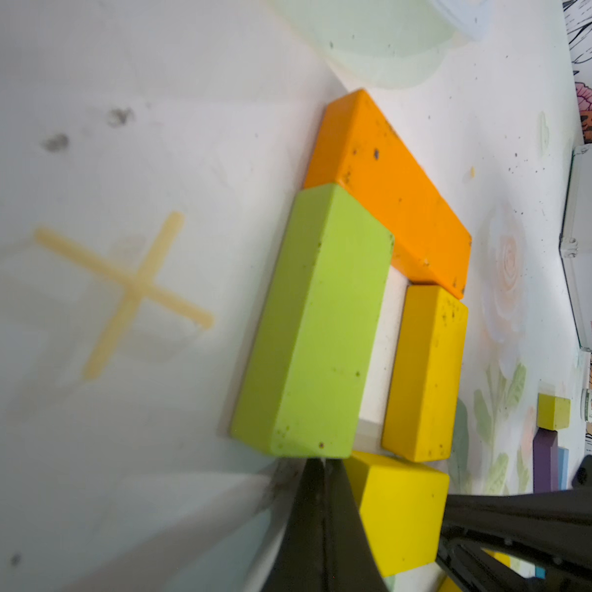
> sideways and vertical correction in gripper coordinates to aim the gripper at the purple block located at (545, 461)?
right 194 millimeters; down 175 millimeters
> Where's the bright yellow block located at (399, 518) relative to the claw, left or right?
right
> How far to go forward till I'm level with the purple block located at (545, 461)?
135 millimeters
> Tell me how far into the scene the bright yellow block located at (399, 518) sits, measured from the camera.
107 millimeters
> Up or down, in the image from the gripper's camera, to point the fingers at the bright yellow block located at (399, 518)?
down
